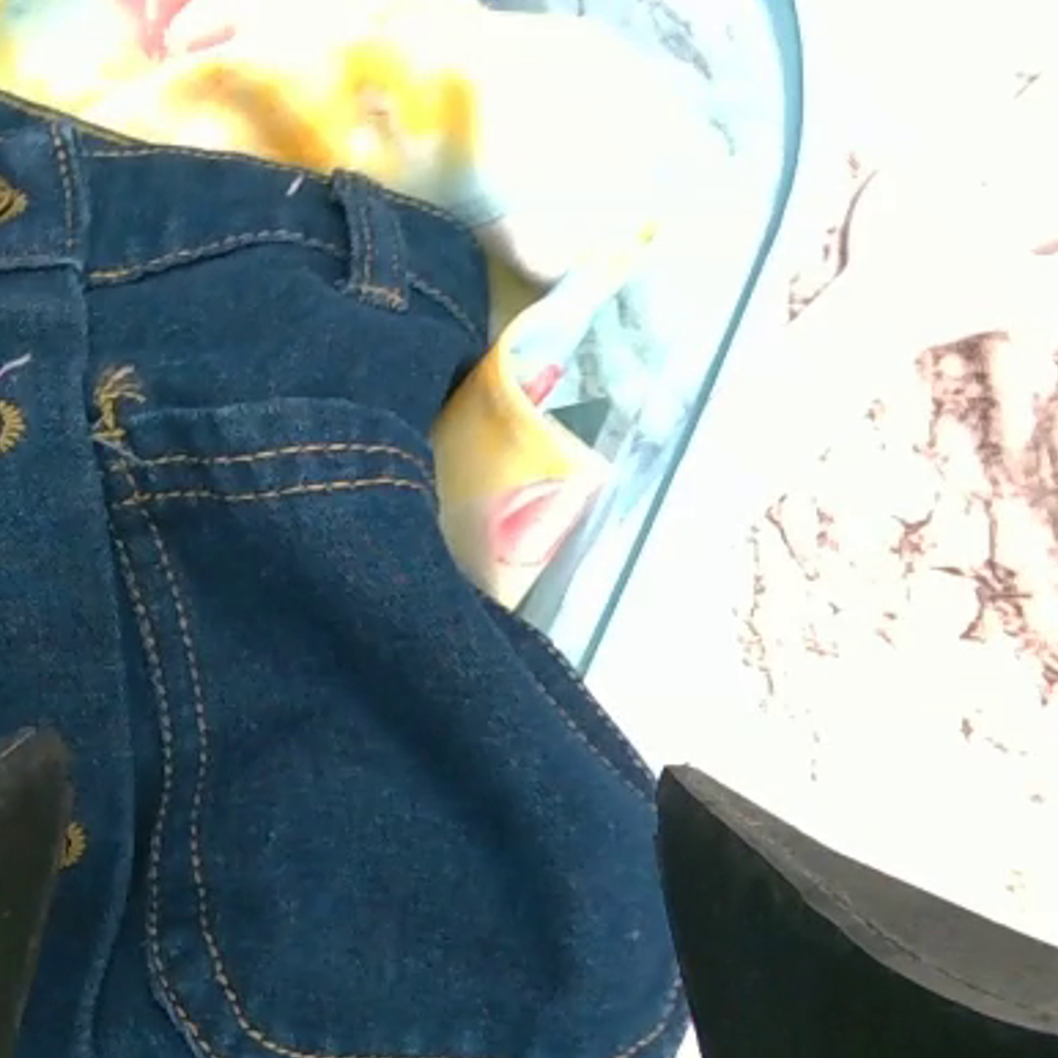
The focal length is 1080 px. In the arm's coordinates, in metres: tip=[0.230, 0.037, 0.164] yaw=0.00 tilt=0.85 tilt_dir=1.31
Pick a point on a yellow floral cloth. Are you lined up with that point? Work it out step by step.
Yellow floral cloth: at (483, 113)
Spot straight below the gripper: (293, 754)
Error right in the picture ≈ 0.054 m
Error up in the picture ≈ 0.138 m
Picture right, in the arm's axes = (cos(yaw), sin(yaw)) = (cos(0.00), sin(0.00)) = (1.000, 0.000)
Picture up, in the arm's axes = (-sin(yaw), cos(yaw)) = (0.000, 1.000)
Move = error right · picture right + error up · picture up = 0.054 · (1.000, 0.000) + 0.138 · (0.000, 1.000) = (0.054, 0.138) m
Goal = tip + move = (0.230, 0.037) + (0.054, 0.138) = (0.284, 0.175) m
Distance to move = √(0.054² + 0.138²) = 0.148 m
Lined up (within 0.02 m)? 0.148 ≥ 0.02, so no
